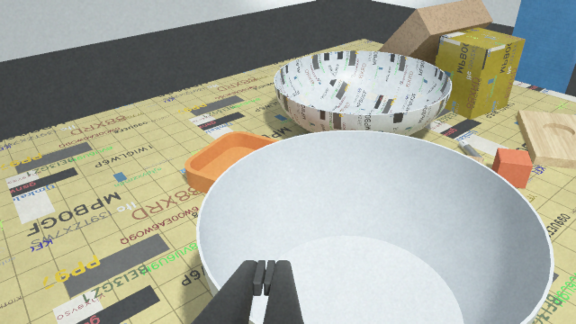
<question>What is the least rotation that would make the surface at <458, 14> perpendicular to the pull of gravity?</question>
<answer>Roughly 42 deg.</answer>
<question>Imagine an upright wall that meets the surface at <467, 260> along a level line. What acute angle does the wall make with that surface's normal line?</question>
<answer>Roughly 67 deg.</answer>
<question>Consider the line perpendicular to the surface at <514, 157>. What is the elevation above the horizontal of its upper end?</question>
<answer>Roughly 90 deg.</answer>
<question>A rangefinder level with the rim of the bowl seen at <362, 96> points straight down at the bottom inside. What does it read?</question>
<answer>Roughly 3 inches.</answer>
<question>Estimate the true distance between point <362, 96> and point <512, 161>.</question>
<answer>Roughly 10 inches.</answer>
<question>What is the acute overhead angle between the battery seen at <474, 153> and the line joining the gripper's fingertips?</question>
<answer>Roughly 82 deg.</answer>
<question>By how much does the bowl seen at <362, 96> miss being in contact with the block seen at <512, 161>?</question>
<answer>Roughly 3 inches.</answer>
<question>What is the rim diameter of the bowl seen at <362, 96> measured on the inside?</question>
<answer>Roughly 9 inches.</answer>
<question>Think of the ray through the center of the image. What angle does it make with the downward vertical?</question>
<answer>Roughly 58 deg.</answer>
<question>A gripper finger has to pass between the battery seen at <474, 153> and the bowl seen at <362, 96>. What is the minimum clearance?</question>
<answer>Roughly 2 inches.</answer>
